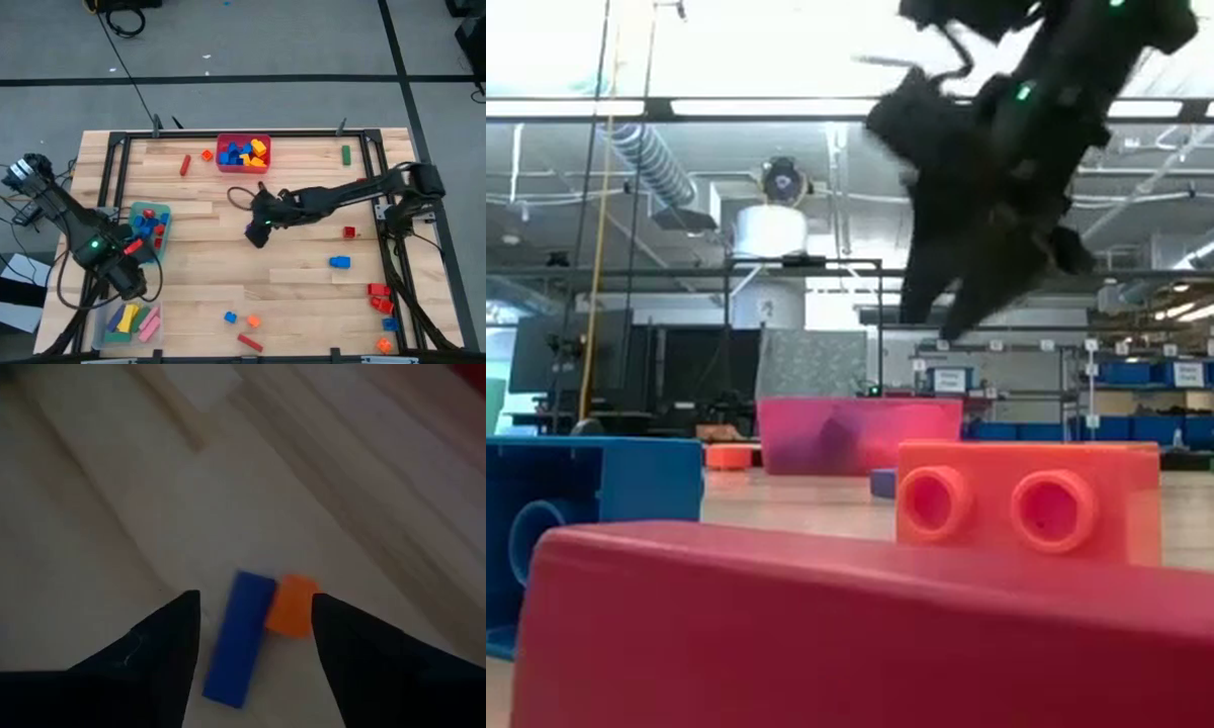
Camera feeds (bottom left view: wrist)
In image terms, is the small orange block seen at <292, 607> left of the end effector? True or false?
False
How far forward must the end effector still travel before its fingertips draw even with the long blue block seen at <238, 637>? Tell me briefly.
6.2 cm from the fingertips.
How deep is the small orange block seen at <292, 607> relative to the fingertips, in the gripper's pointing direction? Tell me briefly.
Estimated 5.4 cm.
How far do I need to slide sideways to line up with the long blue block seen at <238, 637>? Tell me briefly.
Close to 0.5 cm to the left.
